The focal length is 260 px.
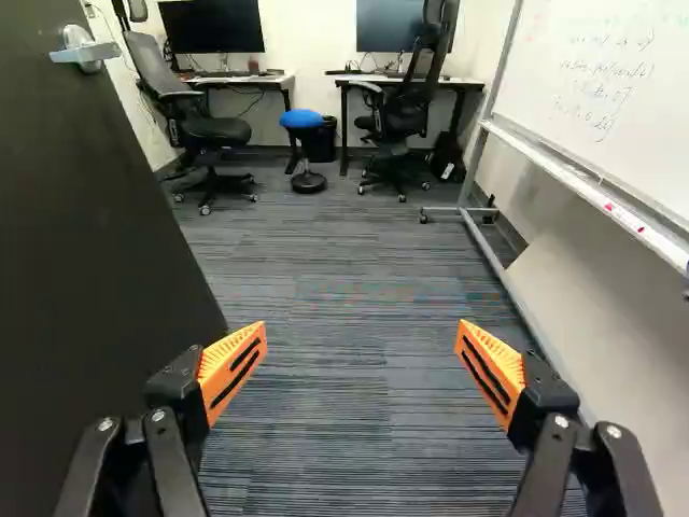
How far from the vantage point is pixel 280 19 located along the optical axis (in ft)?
7.280

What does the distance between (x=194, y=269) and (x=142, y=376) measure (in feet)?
1.241

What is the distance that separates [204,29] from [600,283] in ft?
10.432

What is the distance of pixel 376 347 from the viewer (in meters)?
1.115

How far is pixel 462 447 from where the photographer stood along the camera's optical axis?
843mm

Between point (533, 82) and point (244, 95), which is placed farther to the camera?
point (244, 95)

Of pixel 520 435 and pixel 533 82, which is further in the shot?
pixel 533 82

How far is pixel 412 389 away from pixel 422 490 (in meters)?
0.304

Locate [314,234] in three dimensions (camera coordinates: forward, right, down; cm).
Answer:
(174.8, -26.7, -24.5)

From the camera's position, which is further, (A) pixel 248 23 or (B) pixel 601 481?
(A) pixel 248 23

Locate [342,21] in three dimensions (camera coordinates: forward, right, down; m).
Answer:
(2.217, -0.098, -2.184)

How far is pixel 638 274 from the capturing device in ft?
2.535

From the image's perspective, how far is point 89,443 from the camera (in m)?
0.092

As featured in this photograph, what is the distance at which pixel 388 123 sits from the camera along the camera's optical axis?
1822mm

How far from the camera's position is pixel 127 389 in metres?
0.524

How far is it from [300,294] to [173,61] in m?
2.709

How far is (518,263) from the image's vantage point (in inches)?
52.63
